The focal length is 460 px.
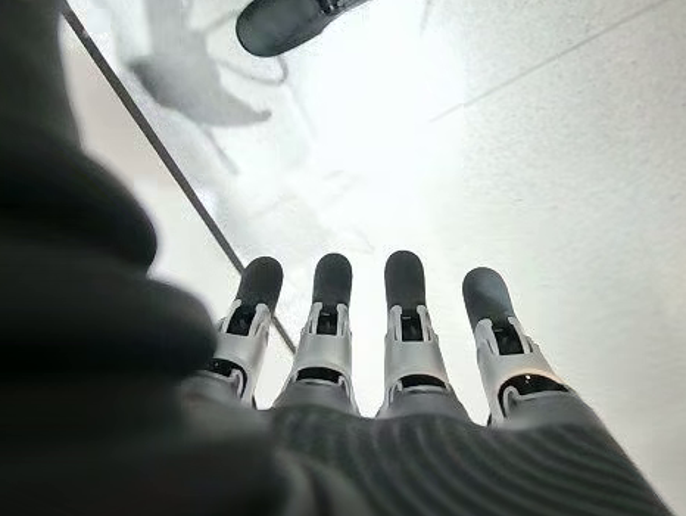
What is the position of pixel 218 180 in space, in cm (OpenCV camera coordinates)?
(-15.5, -9.7, 57.0)

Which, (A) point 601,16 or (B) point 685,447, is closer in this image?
(A) point 601,16

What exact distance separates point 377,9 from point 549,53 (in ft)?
0.71

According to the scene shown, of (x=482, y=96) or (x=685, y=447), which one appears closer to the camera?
(x=482, y=96)

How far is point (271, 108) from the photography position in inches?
21.51

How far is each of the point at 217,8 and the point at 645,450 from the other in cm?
90.0

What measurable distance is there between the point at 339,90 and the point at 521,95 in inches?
8.91

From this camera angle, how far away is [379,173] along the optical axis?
58.4cm

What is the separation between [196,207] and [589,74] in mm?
511

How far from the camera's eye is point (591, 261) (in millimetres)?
656

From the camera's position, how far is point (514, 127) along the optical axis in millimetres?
582

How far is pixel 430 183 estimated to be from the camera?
59.5 cm

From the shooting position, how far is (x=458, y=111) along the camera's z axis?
1.866 ft

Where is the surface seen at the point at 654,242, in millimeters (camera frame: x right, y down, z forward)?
(434, -23, 658)

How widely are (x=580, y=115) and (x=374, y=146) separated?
0.865 feet

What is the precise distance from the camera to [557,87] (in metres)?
0.57

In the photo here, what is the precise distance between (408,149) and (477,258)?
7.18 inches

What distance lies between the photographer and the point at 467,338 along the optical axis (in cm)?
67.6

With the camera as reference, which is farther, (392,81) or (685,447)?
(685,447)

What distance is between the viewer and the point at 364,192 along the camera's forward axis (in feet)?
1.94

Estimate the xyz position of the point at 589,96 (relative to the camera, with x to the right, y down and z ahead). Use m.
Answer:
(0.308, -0.202, 0.580)
